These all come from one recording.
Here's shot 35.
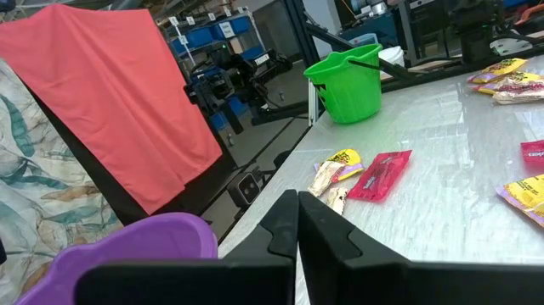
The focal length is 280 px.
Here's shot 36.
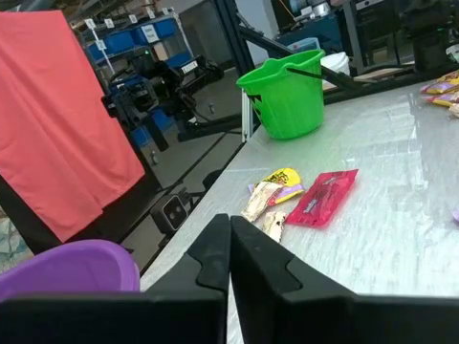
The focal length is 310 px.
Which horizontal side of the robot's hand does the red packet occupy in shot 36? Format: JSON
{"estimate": "right"}
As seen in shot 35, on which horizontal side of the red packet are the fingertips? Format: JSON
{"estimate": "left"}
